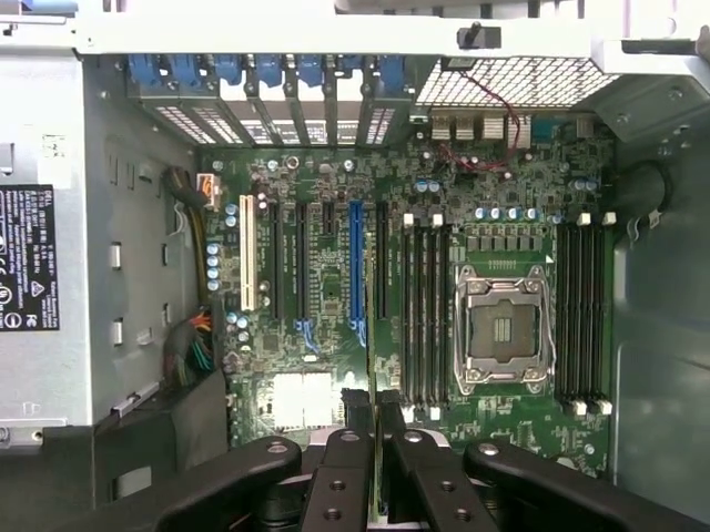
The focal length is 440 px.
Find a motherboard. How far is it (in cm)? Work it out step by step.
Pixel: (442, 268)
Edges: (213, 297), (608, 301)
Span in pixels = √((608 - 213)² + (301 - 297)²) = 395 px
Actual span ≈ 31.3 cm
Depth = focal length × actual span / span in pixels = 440 × 31.3 / 395 = 34.9 cm
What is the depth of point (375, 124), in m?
0.276
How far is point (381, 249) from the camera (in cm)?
33.3
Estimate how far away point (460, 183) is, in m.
0.342
